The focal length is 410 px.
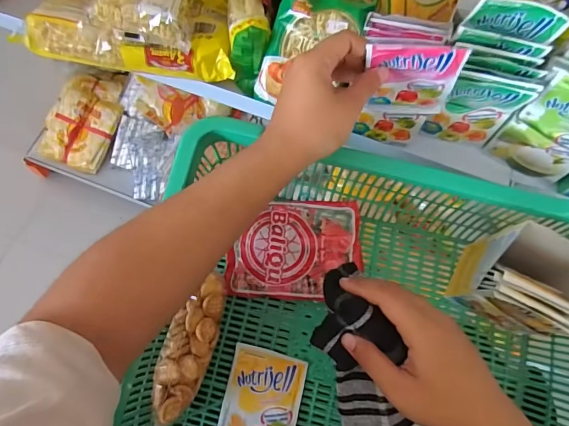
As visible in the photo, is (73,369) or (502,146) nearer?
(73,369)

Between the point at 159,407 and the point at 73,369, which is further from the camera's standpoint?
the point at 159,407

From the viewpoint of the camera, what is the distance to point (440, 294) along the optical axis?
46.9 cm

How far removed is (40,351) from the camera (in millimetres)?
222

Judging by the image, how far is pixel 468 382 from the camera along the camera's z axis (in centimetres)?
28.6

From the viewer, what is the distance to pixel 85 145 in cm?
89.8

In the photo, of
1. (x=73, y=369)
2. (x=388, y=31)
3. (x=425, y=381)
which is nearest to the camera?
(x=73, y=369)

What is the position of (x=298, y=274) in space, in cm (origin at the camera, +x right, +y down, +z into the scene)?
(1.5, 6.7, 44.2)

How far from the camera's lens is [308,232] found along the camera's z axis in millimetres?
460

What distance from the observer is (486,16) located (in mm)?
381

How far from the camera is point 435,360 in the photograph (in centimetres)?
29.1

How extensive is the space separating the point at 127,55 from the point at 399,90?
295mm

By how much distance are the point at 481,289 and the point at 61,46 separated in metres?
0.521

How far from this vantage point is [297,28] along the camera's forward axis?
1.410ft

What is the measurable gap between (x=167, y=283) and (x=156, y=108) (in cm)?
66.0

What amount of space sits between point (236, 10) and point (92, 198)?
0.805m

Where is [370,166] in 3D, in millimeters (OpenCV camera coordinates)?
(84, -45, 406)

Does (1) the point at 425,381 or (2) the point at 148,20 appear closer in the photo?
(1) the point at 425,381

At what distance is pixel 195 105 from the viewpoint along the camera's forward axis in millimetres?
880

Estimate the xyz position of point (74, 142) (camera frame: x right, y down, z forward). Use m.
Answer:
(-0.473, -0.159, 0.904)

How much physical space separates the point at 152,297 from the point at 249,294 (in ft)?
0.595

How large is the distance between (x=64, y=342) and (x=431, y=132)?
0.415 m

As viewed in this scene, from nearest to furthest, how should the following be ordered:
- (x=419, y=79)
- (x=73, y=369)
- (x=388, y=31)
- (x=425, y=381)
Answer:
1. (x=73, y=369)
2. (x=425, y=381)
3. (x=419, y=79)
4. (x=388, y=31)
